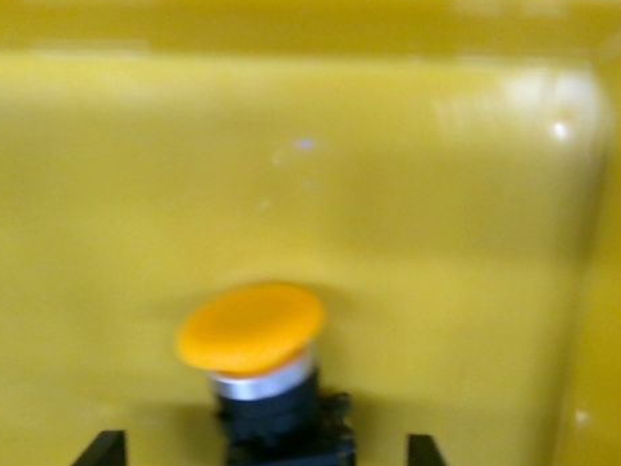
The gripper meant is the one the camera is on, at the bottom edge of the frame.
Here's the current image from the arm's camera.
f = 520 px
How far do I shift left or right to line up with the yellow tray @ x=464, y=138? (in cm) right 5.4 cm
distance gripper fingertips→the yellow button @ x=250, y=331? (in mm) 54 mm
